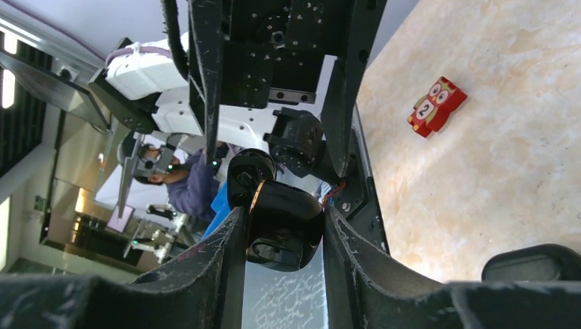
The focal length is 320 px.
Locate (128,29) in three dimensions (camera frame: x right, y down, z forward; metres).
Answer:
(-0.365, -0.305, 0.735)

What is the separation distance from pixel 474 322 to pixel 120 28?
875 mm

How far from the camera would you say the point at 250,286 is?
29.00 inches

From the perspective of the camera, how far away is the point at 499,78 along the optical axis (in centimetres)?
34.2

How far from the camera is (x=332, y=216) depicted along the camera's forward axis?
0.419 ft

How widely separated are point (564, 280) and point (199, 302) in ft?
0.761

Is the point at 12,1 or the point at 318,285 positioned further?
the point at 12,1

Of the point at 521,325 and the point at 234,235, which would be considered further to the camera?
the point at 234,235

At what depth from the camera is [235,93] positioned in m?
0.244

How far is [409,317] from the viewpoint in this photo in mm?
46

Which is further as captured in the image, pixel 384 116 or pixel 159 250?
pixel 159 250

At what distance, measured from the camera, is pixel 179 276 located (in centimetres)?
7.2

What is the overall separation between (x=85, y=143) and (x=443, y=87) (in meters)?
4.650

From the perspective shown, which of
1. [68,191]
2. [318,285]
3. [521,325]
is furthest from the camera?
[68,191]

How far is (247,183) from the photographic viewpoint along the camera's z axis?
14.4 cm

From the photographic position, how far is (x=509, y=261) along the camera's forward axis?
225 mm

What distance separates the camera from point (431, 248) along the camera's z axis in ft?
1.067

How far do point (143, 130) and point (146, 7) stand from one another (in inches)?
13.03

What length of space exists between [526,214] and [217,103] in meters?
0.252

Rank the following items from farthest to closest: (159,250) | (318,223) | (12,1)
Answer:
(159,250), (12,1), (318,223)

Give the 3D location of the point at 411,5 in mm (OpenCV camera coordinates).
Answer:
(245, -321, 648)

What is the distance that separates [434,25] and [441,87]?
18.1cm

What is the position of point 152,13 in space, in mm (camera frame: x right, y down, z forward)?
(-300, -326, 705)
